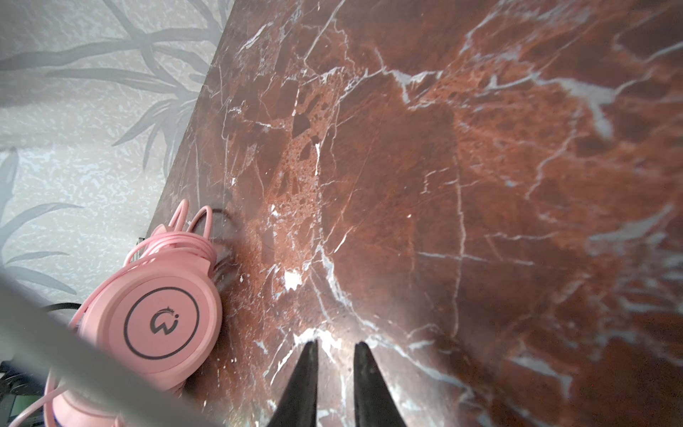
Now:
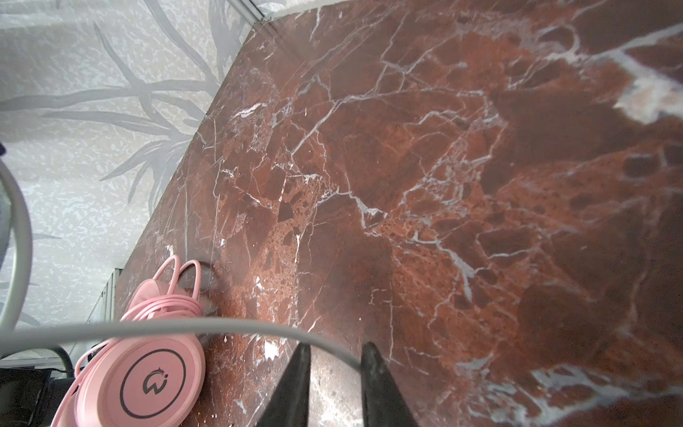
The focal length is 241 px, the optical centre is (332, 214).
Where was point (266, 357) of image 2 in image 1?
[287, 288]
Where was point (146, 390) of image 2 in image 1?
[154, 329]
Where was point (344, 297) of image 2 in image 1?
[383, 196]
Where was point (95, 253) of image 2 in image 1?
[118, 222]
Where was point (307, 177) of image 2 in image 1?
[325, 76]
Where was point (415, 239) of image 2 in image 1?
[493, 86]
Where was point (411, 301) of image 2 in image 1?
[493, 171]
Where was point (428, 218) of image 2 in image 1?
[513, 50]
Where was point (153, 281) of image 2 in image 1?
[163, 227]
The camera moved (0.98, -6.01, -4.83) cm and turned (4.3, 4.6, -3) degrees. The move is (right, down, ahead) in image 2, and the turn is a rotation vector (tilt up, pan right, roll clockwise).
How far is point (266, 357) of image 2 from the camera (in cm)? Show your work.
Match in image 1: (287, 288)
Lens distortion: small, but non-square pixels can throw off triangulation
Estimated depth ≈ 22.4 cm
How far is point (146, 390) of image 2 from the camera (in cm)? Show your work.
Match in image 1: (154, 329)
Lens distortion: small, but non-square pixels can throw off triangulation
Estimated depth ≈ 22.5 cm
